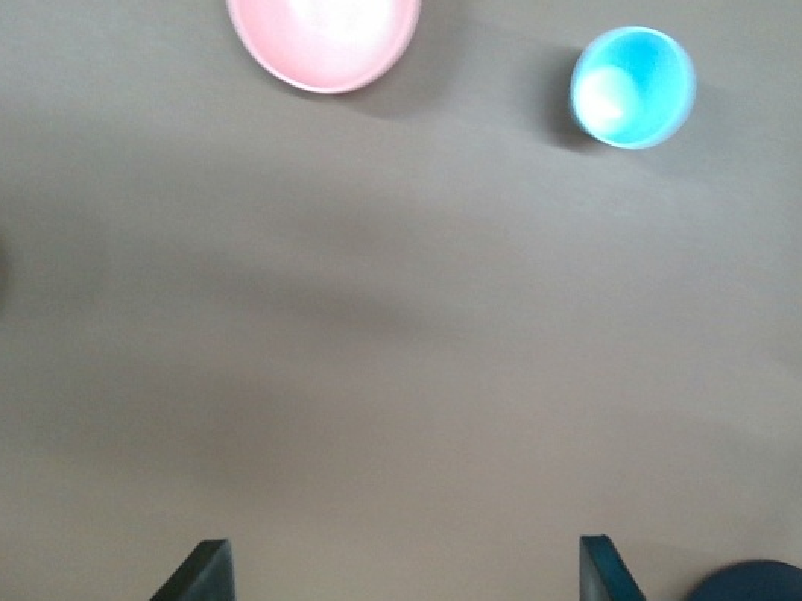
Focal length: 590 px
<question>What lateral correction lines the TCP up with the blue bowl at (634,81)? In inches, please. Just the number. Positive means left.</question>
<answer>-6.2</answer>
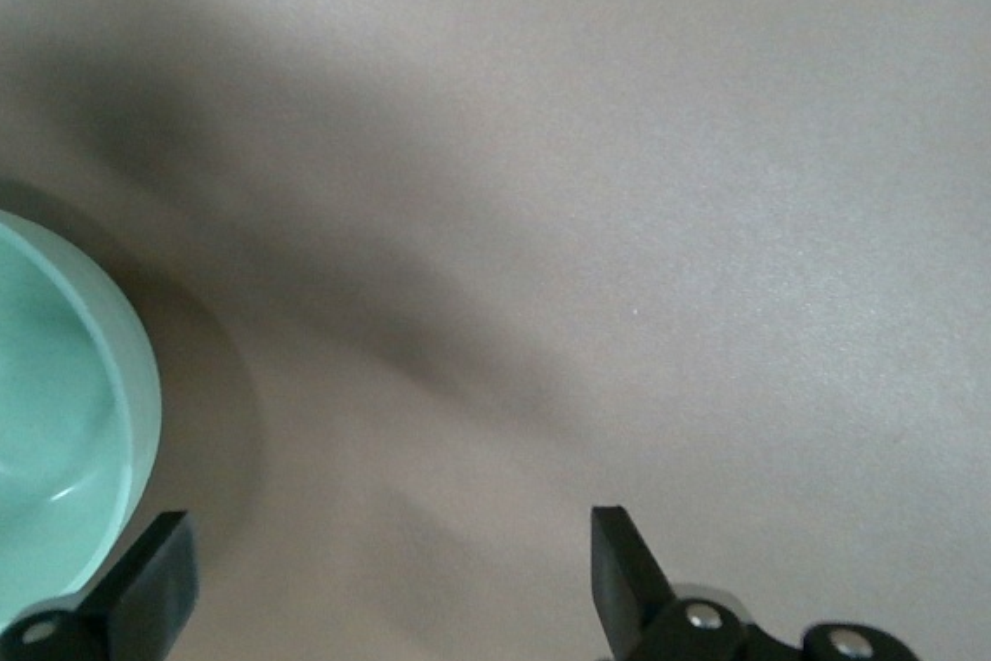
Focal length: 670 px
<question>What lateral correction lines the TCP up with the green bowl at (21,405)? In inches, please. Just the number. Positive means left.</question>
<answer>5.4</answer>
